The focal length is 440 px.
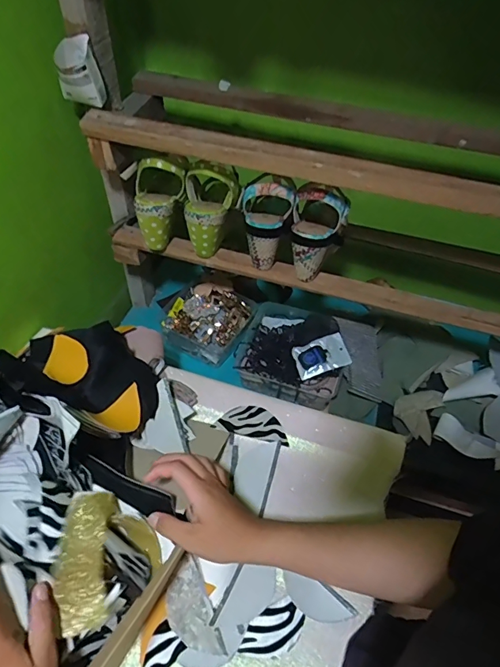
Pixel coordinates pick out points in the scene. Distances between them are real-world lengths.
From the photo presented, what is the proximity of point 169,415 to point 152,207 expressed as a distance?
0.308 m

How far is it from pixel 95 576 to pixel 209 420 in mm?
274

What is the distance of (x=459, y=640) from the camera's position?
249 mm

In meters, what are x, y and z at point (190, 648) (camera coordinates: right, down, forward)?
(-0.066, 0.347, 0.481)

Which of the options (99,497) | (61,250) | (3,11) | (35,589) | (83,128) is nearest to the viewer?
(35,589)

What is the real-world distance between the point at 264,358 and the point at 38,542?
510 mm

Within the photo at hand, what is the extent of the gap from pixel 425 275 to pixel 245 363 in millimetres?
472

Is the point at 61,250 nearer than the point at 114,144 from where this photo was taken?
No

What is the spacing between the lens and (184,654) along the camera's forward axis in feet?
1.566

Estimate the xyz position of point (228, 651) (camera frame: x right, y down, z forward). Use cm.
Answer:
(-2.3, 35.1, 48.2)

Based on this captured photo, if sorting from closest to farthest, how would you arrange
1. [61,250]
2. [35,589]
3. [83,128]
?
[35,589]
[83,128]
[61,250]

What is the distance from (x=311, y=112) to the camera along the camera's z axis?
0.640 meters

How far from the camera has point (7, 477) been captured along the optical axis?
45.4 centimetres

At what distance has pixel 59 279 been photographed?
77.6 centimetres

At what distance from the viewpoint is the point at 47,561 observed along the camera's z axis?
396 mm

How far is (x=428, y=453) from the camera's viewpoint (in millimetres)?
761

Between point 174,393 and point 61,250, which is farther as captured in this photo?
point 61,250

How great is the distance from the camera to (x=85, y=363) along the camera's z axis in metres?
0.562

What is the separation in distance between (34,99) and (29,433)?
443 millimetres

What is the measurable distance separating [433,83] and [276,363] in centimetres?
52.6

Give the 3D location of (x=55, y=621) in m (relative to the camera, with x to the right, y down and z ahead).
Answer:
(-0.169, 0.251, 0.380)

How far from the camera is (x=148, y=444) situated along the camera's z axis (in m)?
0.579

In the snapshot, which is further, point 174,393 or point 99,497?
point 174,393
